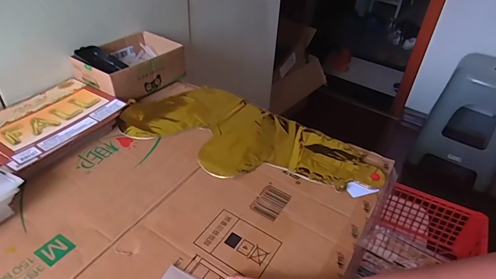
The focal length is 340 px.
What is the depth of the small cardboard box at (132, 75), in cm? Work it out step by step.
Edges: (79, 80), (182, 44)
Actual size ≈ 21.9 cm
Size in pixels = √((182 − 79)² + (80 − 44)²) = 109 px
Distance = focal length × actual size ÷ size in pixels = 340 × 21.9 ÷ 109 = 68.3 cm
